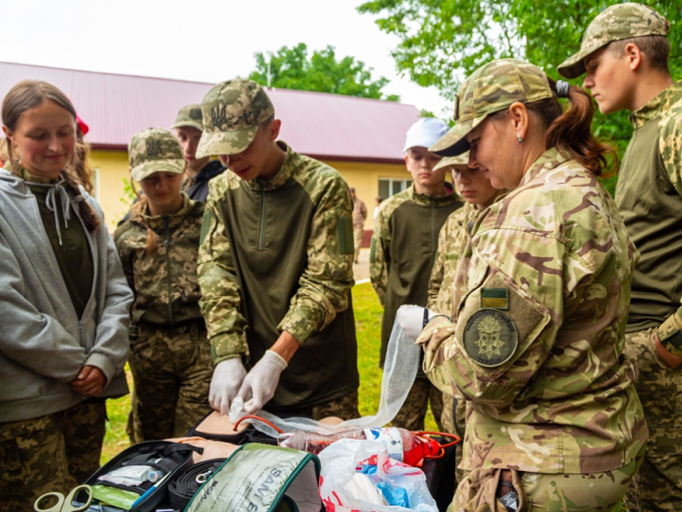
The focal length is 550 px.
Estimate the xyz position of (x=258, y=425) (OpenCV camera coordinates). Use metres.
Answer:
(-0.27, 0.55, 1.79)

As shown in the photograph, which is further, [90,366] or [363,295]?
[363,295]

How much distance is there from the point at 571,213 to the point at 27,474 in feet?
6.53

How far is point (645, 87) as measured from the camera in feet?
7.10

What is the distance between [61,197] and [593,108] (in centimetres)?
204

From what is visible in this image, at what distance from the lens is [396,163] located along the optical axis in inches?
685

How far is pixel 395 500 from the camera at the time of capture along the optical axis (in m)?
1.39

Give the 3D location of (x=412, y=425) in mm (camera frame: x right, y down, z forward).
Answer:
(396, 934, 3025)

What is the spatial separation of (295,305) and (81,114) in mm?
14770

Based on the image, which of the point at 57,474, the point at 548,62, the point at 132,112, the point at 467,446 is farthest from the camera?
the point at 132,112

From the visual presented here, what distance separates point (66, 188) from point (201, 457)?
1.44 metres

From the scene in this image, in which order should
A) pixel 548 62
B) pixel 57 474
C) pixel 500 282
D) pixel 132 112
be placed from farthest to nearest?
pixel 132 112, pixel 548 62, pixel 57 474, pixel 500 282

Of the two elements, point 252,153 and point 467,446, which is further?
point 252,153

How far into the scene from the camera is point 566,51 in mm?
4309

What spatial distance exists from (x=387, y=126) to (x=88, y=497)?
18595 millimetres

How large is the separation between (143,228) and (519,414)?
7.14ft

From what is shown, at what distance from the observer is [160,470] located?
55.3 inches

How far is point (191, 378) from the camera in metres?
2.70

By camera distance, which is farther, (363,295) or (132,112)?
(132,112)

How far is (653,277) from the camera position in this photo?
2053mm

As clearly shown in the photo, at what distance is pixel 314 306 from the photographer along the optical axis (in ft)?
7.15

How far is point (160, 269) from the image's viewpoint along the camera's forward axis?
8.96 ft

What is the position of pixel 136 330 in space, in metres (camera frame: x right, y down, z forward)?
(-1.04, 0.38, 2.79)
